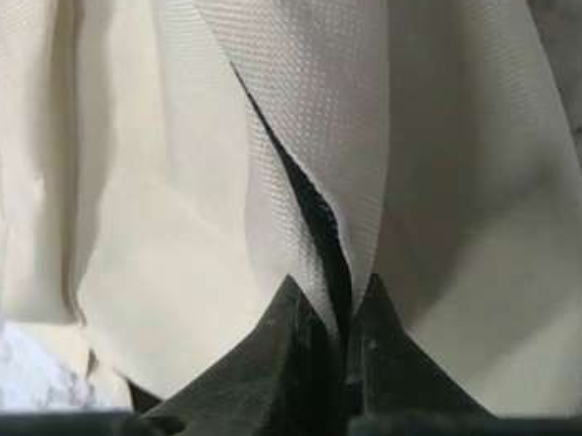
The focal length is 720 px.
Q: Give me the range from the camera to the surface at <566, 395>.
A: That's 20.0 cm.
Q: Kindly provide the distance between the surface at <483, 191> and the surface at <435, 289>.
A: 3.0 cm
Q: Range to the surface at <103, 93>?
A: 23.8 cm from the camera.
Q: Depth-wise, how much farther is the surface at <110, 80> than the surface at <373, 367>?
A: It's 14.2 cm farther away.
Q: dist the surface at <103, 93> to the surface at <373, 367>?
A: Just about 17.2 cm.
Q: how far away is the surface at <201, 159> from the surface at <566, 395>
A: About 13.1 cm.
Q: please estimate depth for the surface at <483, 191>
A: The depth is 18.0 cm.
